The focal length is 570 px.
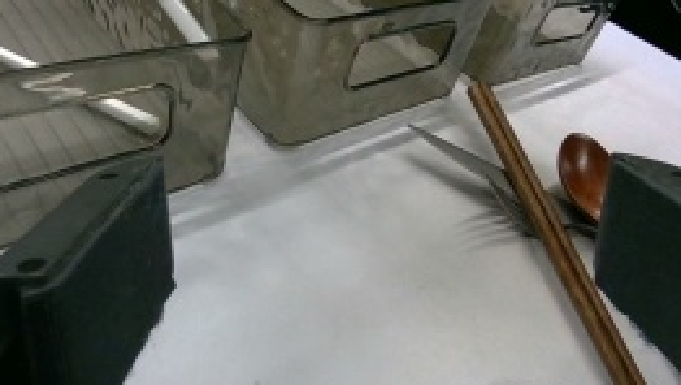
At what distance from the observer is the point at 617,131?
1.318 feet

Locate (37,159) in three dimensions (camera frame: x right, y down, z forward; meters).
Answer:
(-0.133, -0.015, 0.245)

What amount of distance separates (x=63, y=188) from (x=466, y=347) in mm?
167

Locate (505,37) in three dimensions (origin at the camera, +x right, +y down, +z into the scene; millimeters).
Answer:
(110, -103, 367)

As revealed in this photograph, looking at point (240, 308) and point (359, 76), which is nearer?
point (240, 308)

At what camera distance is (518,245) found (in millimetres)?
286

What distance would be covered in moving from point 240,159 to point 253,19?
0.069 meters

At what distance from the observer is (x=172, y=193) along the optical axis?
0.253 metres

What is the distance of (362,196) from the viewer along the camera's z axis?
0.930ft

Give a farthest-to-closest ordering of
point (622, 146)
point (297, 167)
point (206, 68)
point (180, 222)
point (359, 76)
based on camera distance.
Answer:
point (622, 146)
point (359, 76)
point (297, 167)
point (180, 222)
point (206, 68)

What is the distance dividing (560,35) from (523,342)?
0.852 feet

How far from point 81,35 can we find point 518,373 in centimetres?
29.0

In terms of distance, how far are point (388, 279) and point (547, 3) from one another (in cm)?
22.8

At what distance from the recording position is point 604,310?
0.250 metres

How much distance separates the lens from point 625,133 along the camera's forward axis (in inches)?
15.85

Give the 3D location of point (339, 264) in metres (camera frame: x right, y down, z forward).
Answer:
(-0.001, 0.030, 0.248)

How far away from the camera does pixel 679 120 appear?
1.437 feet

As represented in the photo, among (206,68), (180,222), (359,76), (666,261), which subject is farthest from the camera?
(359,76)

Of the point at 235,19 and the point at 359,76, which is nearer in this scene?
the point at 235,19

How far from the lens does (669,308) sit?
0.082 meters

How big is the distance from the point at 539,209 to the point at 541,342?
7.1 centimetres

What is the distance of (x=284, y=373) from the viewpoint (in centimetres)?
20.5

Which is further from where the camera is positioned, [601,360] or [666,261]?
[601,360]
